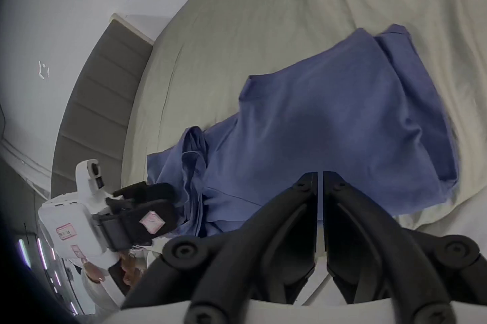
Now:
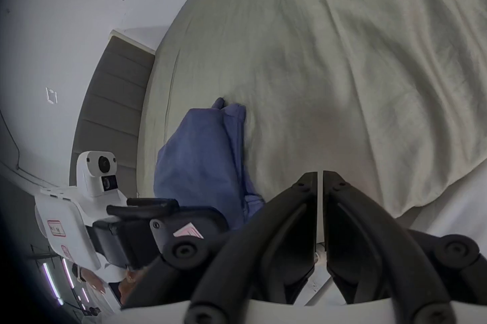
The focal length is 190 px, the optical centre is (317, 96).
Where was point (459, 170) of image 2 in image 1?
[466, 193]
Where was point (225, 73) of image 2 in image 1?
[237, 78]
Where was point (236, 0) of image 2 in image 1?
[252, 4]
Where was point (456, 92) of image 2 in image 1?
[470, 125]
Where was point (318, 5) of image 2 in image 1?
[345, 25]
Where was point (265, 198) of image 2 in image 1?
hidden
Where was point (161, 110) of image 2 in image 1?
[157, 103]
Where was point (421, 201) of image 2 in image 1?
[434, 219]
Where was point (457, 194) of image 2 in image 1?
[464, 213]
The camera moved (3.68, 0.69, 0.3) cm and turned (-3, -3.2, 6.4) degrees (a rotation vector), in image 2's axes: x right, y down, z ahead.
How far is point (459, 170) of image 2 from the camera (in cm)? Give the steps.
In image 1: (466, 193)
Lens distortion: too large to triangulate
Depth ≈ 10.4 cm
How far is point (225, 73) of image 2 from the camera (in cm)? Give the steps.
In image 1: (237, 78)
Lens distortion: too large to triangulate
Depth ≈ 29.1 cm
